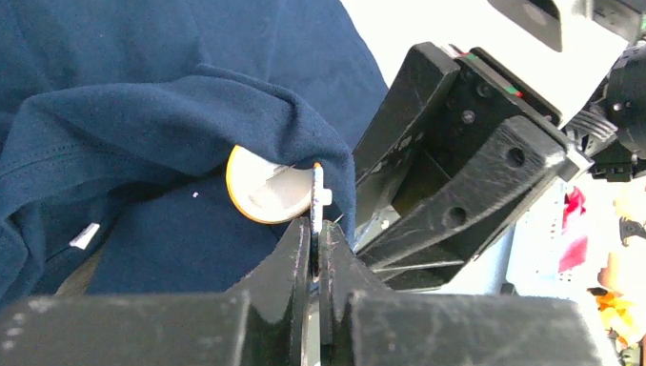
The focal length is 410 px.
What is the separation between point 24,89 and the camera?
8.30 inches

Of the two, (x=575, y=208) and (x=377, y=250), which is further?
(x=575, y=208)

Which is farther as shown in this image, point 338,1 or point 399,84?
point 338,1

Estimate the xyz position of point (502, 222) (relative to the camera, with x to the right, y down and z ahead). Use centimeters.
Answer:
(7.7, 1.7, 17.6)

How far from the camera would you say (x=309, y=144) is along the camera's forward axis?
167 millimetres

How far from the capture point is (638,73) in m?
0.18

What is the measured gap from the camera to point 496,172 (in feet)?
0.52

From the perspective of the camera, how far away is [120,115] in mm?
184

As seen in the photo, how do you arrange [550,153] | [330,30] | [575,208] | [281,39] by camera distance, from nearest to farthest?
[550,153] → [281,39] → [330,30] → [575,208]

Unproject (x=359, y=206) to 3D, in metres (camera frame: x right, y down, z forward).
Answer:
(0.018, 0.011, 0.201)

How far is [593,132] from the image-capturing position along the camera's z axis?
194mm

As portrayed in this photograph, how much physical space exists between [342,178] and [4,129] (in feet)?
0.56

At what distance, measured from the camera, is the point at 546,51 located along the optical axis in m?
0.16

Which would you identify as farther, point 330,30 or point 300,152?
point 330,30

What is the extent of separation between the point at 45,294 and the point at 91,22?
163mm

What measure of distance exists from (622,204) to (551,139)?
132.7 cm

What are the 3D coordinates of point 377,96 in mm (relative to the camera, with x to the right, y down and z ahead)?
(65, -102, 486)

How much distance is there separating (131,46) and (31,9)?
5.6 cm

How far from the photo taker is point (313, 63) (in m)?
0.40

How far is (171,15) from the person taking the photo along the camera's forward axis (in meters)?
0.29

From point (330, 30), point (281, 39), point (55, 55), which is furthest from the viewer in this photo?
point (330, 30)

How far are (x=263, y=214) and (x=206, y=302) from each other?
0.12 m

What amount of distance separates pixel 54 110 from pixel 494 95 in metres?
0.20
